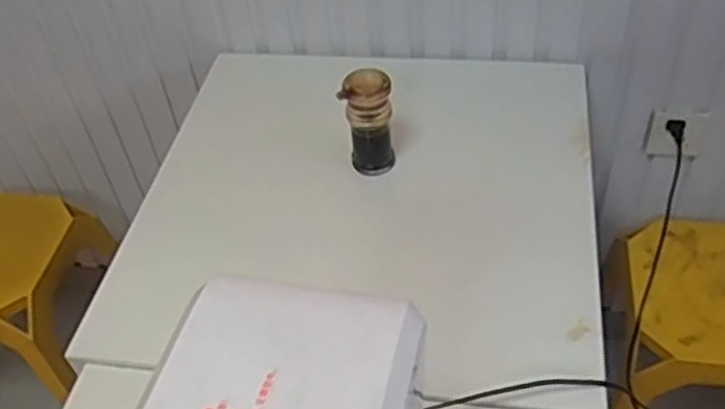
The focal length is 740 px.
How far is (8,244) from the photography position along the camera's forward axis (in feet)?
4.38

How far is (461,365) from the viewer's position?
80.8 cm

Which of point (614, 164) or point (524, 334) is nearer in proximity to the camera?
point (524, 334)

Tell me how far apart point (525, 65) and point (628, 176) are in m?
0.29

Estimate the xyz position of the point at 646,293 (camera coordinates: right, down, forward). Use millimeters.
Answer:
(460, 144, 1193)

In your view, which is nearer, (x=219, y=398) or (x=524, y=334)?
(x=219, y=398)

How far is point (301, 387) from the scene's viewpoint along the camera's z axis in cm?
40.3

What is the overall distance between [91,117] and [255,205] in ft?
1.88

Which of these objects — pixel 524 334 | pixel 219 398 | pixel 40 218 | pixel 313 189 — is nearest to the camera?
pixel 219 398

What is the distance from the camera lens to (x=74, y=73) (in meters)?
1.36

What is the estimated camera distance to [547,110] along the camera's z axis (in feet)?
3.95

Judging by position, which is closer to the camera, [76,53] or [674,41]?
[674,41]

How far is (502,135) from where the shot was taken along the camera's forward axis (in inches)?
48.71

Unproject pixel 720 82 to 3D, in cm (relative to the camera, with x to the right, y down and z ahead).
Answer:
(69.3, -23.5, 142.5)

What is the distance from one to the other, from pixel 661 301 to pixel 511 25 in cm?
49.9

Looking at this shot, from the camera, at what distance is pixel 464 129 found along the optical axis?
4.077 feet

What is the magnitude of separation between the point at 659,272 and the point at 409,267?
1.769 feet

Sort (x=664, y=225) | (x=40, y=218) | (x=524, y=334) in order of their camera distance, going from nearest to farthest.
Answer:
(x=524, y=334)
(x=664, y=225)
(x=40, y=218)

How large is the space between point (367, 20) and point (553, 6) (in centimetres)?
28.7

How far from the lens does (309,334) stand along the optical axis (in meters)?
0.42

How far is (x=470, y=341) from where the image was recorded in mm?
826

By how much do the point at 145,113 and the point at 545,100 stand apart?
2.417ft

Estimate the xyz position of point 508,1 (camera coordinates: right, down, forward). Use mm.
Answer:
(221, -306, 1113)
